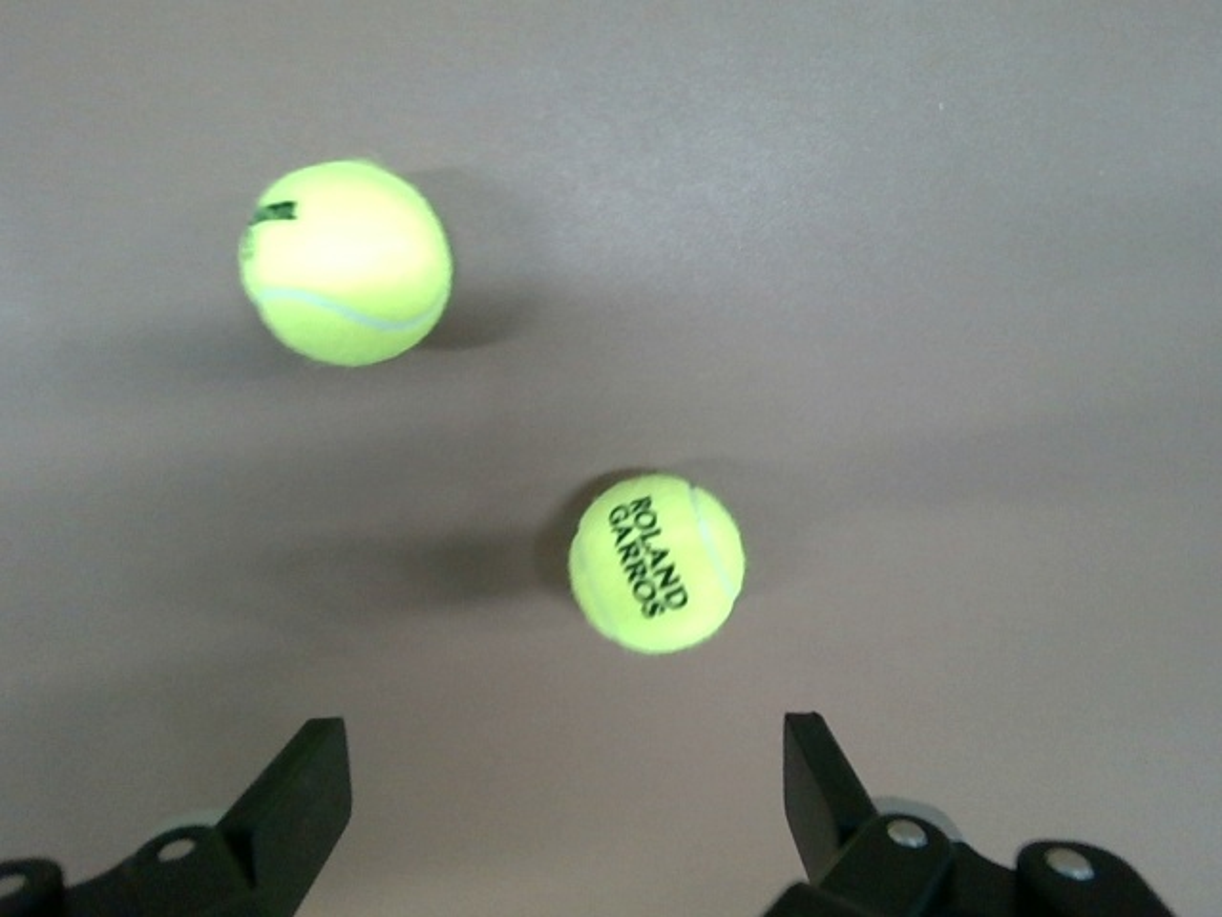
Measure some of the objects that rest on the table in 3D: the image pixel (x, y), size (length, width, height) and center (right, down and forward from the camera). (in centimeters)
1. yellow tennis ball: [344, 262], [6.3, 6.2, 5.7], [-8.7, -6.7, 25.7] cm
2. yellow tennis ball: [657, 562], [6.3, 6.1, 5.7], [1.6, 3.6, 29.2] cm

